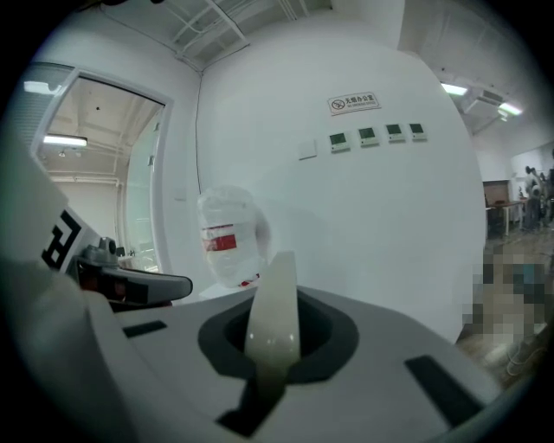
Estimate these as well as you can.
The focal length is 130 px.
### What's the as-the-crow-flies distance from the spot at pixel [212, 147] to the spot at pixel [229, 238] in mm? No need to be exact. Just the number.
735

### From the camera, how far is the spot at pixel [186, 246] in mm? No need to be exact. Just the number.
881

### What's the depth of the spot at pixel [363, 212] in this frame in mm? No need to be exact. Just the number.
483

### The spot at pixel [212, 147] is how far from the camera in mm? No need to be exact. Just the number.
811

